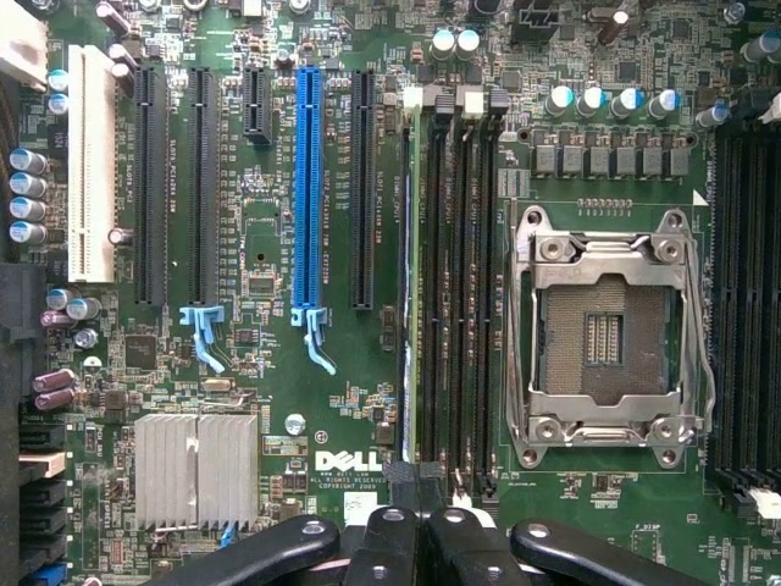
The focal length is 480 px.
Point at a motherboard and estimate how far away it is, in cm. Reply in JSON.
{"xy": [334, 249], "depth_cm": 19.0}
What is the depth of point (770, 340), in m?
0.19
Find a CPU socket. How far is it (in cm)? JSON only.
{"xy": [605, 369], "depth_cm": 19.0}
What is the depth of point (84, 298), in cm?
18.6
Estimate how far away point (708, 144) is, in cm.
19.1
